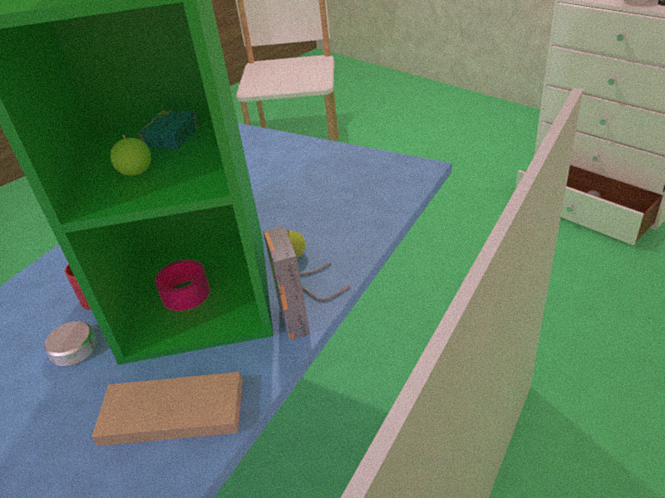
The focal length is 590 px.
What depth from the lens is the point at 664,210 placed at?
2.307 meters

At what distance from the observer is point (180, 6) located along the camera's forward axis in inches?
38.94

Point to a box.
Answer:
(169, 409)

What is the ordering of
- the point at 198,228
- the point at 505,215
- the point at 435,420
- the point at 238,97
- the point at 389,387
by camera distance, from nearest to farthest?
1. the point at 435,420
2. the point at 505,215
3. the point at 198,228
4. the point at 389,387
5. the point at 238,97

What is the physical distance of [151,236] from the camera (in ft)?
4.127

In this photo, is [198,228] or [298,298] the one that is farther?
[198,228]

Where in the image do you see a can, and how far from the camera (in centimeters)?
(71, 344), 104.8 centimeters

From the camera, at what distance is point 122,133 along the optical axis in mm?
1075

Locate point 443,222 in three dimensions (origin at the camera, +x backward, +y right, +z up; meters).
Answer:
(-2.512, 0.473, 0.112)

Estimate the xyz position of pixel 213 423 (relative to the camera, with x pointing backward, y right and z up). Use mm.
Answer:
(-896, -182, -266)

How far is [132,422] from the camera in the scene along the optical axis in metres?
0.913

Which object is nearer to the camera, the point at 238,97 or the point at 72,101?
the point at 72,101

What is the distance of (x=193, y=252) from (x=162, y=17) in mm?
477

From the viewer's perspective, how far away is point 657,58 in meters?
2.008

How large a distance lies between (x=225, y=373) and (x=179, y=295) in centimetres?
20.3

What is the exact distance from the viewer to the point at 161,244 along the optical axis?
1274 millimetres

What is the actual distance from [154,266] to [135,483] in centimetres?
48.8

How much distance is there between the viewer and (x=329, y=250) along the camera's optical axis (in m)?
1.242

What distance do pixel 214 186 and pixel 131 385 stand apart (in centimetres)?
36.2
